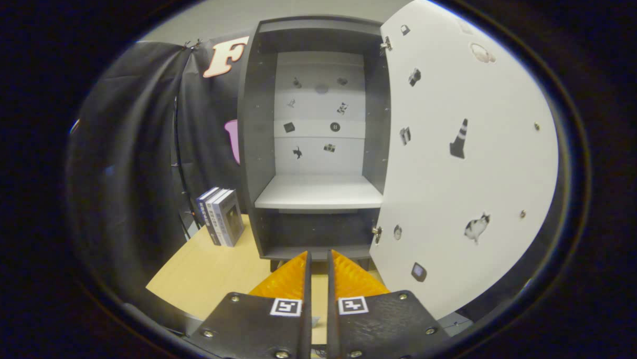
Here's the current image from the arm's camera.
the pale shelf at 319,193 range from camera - 49.8 centimeters.
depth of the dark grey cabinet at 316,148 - 65.8 centimeters.
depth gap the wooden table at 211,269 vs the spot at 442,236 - 26.4 centimeters.
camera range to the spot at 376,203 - 43.1 centimeters.
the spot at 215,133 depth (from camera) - 71.5 centimeters.
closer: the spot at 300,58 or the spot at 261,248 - The spot at 261,248.
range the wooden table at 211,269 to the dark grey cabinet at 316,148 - 67.4 centimeters.
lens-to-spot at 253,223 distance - 40.7 centimeters.
